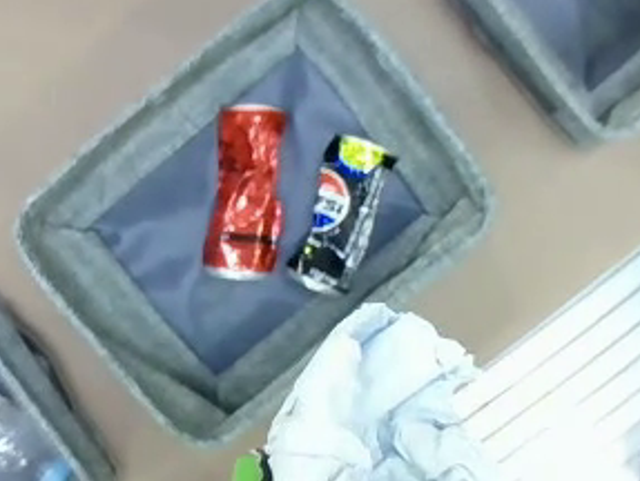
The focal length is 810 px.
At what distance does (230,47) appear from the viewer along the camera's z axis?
57.1cm

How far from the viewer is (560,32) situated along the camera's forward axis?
611mm

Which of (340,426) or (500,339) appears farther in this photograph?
(500,339)

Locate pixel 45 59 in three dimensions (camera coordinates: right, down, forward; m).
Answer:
(-0.215, -0.147, 0.606)

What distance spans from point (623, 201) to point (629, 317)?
0.672 feet

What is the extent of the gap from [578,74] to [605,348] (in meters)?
0.31

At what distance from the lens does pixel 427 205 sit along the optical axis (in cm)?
61.6

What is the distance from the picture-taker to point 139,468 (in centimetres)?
63.5

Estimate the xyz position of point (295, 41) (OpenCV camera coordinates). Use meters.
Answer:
(-0.017, -0.152, 0.602)

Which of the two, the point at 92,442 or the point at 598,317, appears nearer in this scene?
the point at 92,442

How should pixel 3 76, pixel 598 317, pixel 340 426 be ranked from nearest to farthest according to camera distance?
1. pixel 340 426
2. pixel 3 76
3. pixel 598 317

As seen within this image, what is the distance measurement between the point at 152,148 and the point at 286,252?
0.425ft

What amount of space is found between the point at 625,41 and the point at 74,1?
441mm

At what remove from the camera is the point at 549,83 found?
1.804ft

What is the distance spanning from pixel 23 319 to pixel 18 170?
0.12 meters

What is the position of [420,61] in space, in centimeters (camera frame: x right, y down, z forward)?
(7.9, -14.0, 61.8)

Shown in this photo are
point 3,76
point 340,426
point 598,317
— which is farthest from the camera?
point 598,317

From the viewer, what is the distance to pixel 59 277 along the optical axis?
0.56 meters

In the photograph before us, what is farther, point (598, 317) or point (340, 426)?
point (598, 317)

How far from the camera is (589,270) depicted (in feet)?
2.08

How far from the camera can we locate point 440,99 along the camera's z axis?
62.1 centimetres

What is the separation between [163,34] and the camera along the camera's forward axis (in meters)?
0.61
